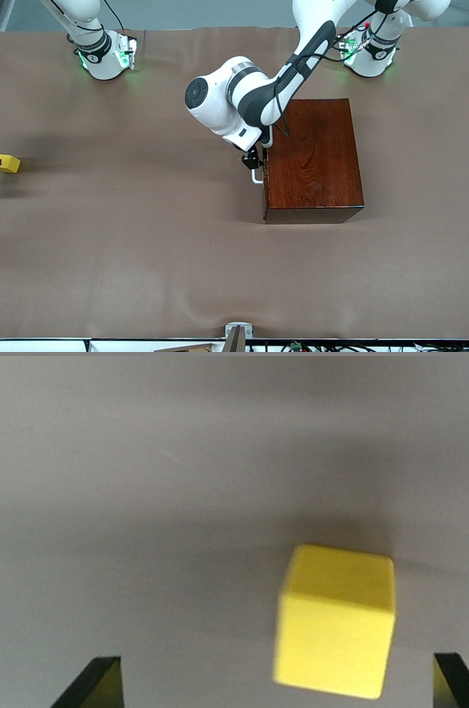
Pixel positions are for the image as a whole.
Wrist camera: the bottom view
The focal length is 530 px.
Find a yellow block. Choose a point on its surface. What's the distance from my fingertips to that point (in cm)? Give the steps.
Where the fingertips would meet: at (278, 664), depth ≈ 16.4 cm
Yellow block: at (336, 620), depth ≈ 23.1 cm
Ahead = object depth - fingertip depth = 23.1 - 16.4 = 6.7 cm
Right of the fingertips ≈ 2.1 cm
Down from the fingertips ≈ 0.5 cm
Distance = √(ahead² + right² + down²) = √(6.7² + 2.1² + 0.5²) = 7.0 cm
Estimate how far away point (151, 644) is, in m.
0.31
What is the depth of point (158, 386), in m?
0.26
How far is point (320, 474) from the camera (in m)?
0.26
